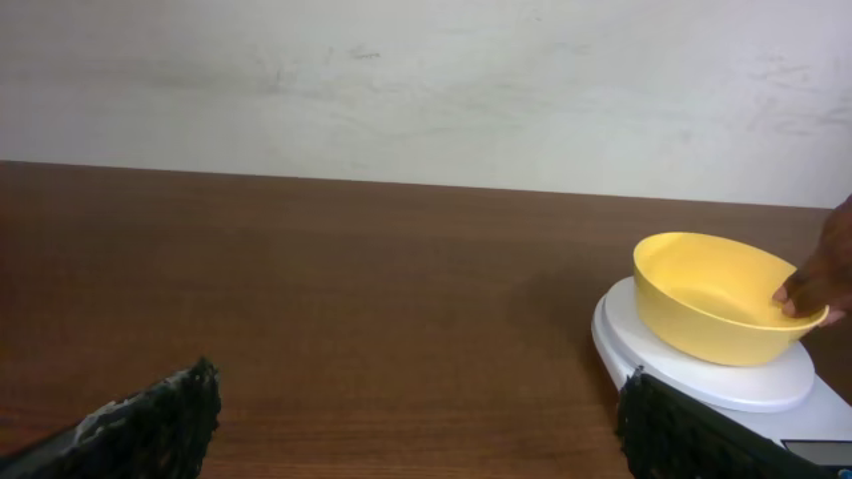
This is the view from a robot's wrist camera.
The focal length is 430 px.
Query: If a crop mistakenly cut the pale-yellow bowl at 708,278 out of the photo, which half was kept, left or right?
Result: left
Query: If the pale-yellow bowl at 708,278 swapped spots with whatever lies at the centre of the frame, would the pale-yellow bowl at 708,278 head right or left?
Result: left
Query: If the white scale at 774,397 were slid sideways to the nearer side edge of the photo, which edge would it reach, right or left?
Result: right
